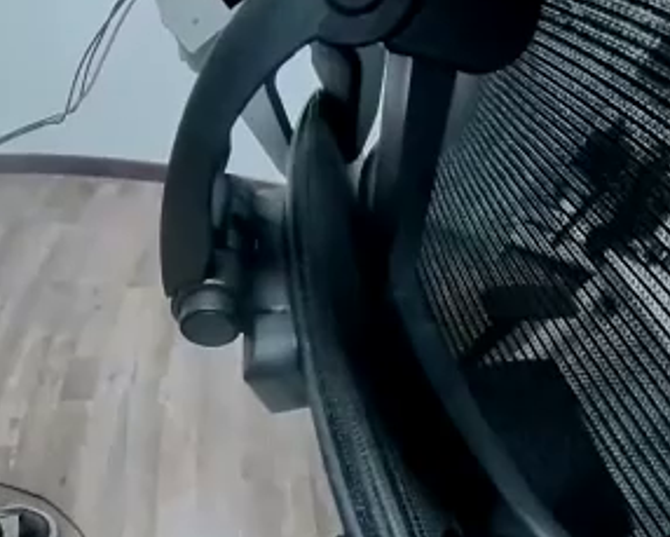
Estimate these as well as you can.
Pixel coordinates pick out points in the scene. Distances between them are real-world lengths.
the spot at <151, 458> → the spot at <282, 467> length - 34.9 cm
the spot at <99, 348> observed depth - 100.5 cm
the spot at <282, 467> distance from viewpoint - 86.7 cm
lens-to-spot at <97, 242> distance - 132.9 cm
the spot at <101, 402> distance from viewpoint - 88.3 cm
